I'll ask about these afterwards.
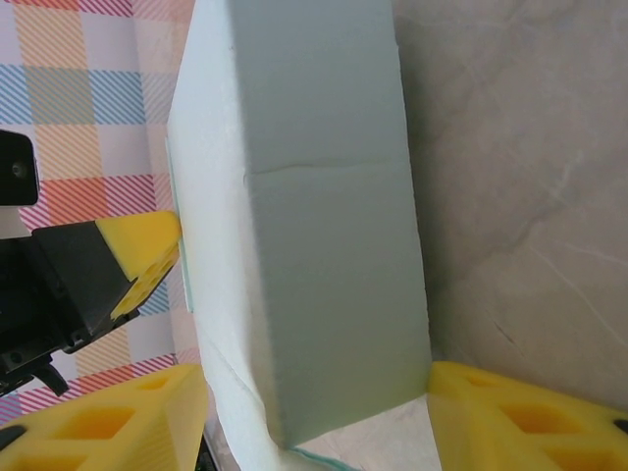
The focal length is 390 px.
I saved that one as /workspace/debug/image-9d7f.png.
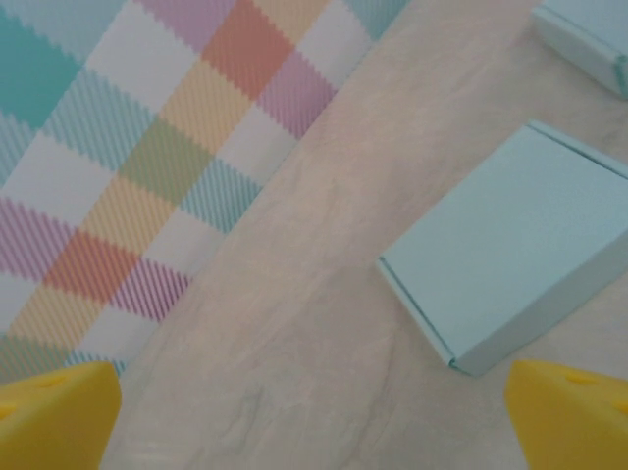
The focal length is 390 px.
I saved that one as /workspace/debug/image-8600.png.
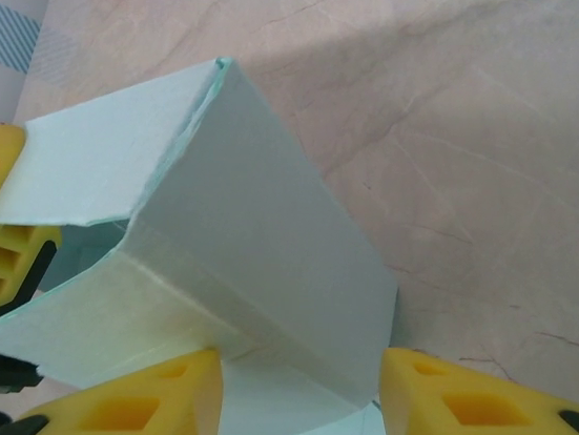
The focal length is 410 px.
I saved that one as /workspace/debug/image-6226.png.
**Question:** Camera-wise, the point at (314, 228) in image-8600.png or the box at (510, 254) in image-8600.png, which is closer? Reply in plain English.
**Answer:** The box at (510, 254) in image-8600.png, by the look of it.

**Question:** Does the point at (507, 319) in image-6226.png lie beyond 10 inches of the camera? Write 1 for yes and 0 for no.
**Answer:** 0

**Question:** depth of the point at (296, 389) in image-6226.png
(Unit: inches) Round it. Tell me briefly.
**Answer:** Around 4 inches.

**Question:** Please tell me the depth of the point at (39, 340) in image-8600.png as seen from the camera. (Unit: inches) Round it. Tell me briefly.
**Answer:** Close to 21 inches.

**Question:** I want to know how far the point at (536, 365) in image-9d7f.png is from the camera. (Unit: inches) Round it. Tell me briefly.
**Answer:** Looks like 3 inches.

